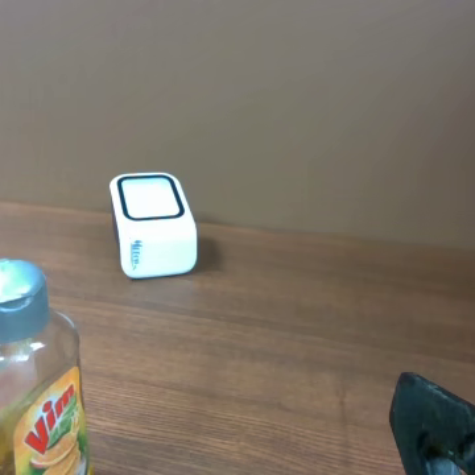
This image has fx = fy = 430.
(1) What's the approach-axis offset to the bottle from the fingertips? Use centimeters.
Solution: 7.6
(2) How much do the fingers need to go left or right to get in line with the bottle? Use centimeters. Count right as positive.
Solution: -7.2
